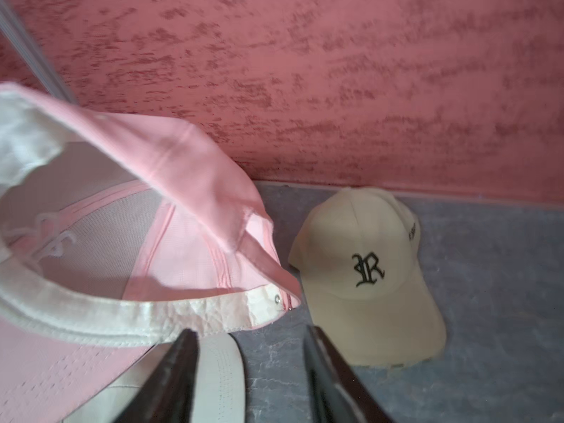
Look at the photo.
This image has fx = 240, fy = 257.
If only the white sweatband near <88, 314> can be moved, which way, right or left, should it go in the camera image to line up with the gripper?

Right.

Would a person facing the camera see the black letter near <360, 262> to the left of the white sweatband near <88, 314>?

Yes.

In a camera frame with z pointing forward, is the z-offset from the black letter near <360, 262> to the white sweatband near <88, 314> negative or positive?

Negative.

